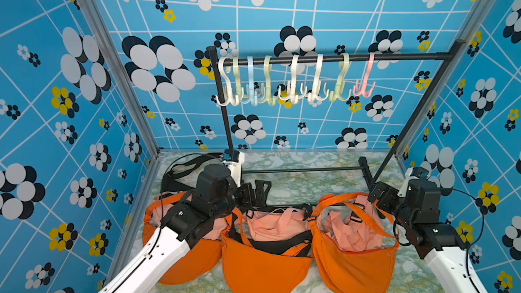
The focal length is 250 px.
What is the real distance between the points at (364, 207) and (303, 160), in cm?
38.3
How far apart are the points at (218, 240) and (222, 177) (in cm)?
45.0
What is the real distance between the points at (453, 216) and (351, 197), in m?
0.374
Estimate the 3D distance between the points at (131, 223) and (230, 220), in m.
0.453
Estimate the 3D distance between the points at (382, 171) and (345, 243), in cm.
34.1
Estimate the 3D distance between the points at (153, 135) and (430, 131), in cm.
120.3
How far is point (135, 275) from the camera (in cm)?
42.9
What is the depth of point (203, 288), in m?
0.834
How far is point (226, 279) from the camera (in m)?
0.803
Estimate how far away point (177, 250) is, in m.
0.468
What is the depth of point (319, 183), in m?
1.111
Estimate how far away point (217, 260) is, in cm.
88.7
